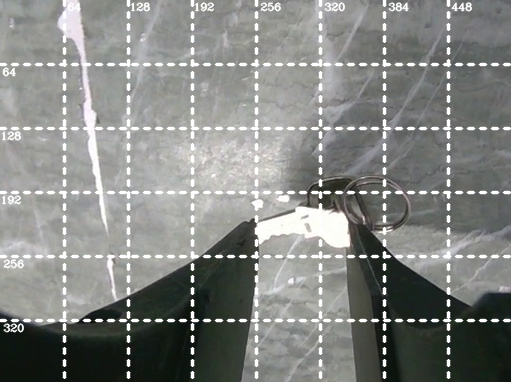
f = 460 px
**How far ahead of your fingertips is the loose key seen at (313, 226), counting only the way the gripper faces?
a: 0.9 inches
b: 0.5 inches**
b

